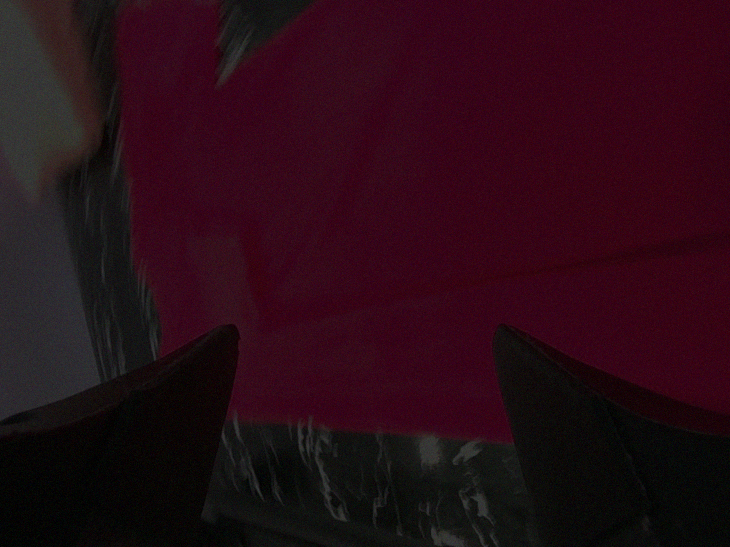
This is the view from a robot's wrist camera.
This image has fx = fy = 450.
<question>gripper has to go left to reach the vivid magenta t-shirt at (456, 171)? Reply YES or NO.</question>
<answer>NO</answer>
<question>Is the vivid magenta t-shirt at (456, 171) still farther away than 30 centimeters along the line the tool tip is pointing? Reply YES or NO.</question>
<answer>NO</answer>
